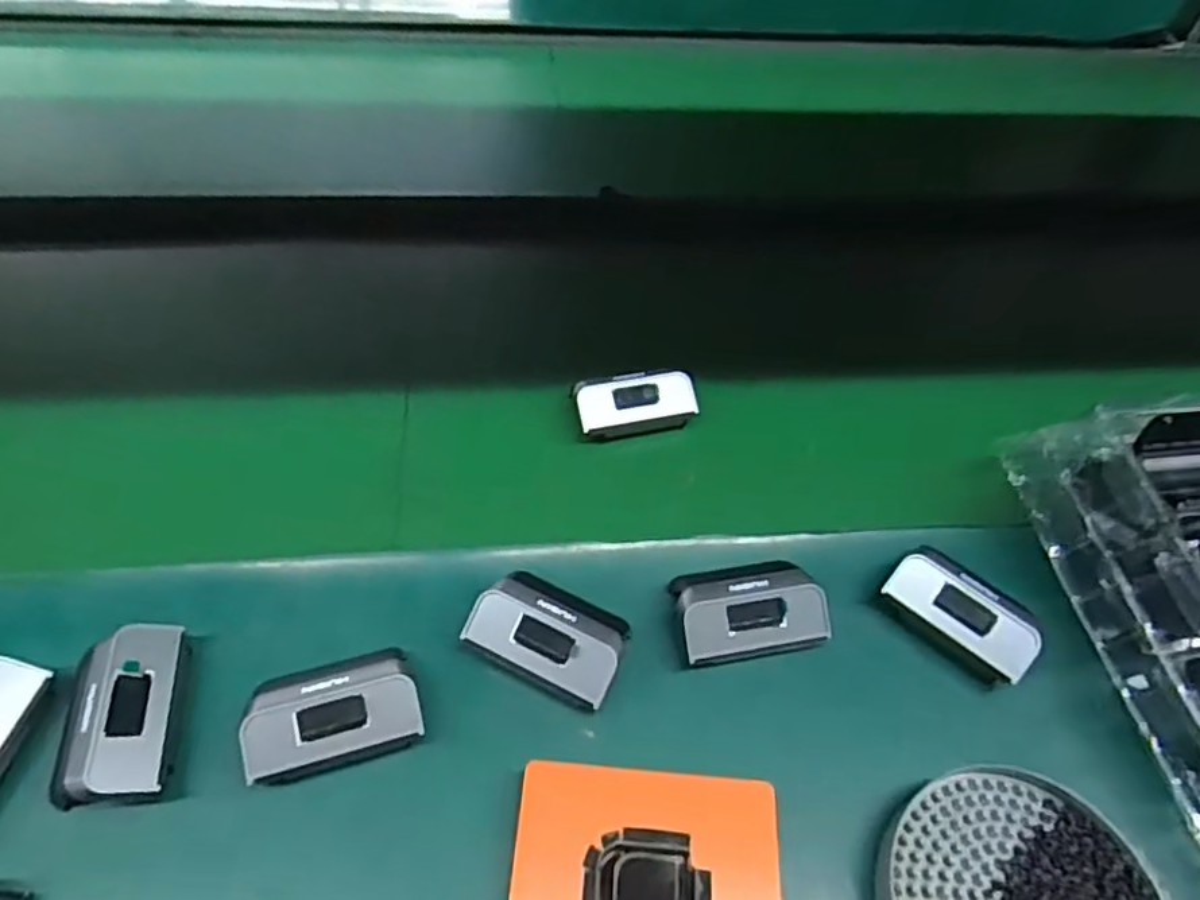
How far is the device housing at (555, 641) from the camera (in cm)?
37.2
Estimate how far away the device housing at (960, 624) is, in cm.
40.3
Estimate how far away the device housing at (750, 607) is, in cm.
39.3
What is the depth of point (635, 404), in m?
0.47
